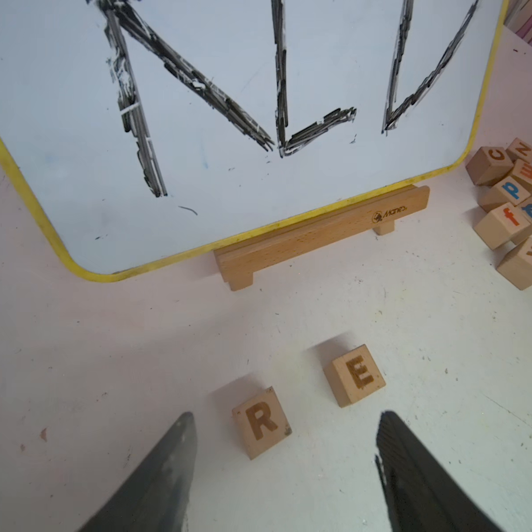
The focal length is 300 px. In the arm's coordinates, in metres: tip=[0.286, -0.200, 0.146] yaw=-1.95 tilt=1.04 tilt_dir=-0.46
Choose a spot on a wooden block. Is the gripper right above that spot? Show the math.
Wooden block: at (260, 418)
Spot straight below the gripper: (264, 446)
Error right in the image ≈ -0.003 m
Error up in the image ≈ 0.014 m
Image right, in the arm's axes = (cos(yaw), sin(yaw)) = (cos(-1.95), sin(-1.95)) = (-0.370, -0.929)
Image up, in the arm's axes = (-sin(yaw), cos(yaw)) = (0.929, -0.370)
Move = error right × image right + error up × image up = -0.003 × (-0.370, -0.929) + 0.014 × (0.929, -0.370) = (0.014, -0.002) m
New position = tip + move = (0.286, -0.200) + (0.014, -0.002) = (0.300, -0.202) m
Length of the move = √(0.014² + (-0.002)²) = 0.014 m
Lined up (within 0.02 m)? 0.014 < 0.02, so yes
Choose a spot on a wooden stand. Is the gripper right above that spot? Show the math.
Wooden stand: at (240, 259)
Spot straight below the gripper: (264, 446)
Error right in the image ≈ -0.024 m
Error up in the image ≈ 0.103 m
Image right, in the arm's axes = (cos(yaw), sin(yaw)) = (cos(-1.95), sin(-1.95)) = (-0.370, -0.929)
Image up, in the arm's axes = (-sin(yaw), cos(yaw)) = (0.929, -0.370)
Move = error right × image right + error up × image up = -0.024 × (-0.370, -0.929) + 0.103 × (0.929, -0.370) = (0.105, -0.016) m
New position = tip + move = (0.286, -0.200) + (0.105, -0.016) = (0.391, -0.216) m
Length of the move = √(0.105² + (-0.016)²) = 0.106 m
Lined up (within 0.02 m)? 0.106 ≥ 0.02, so no
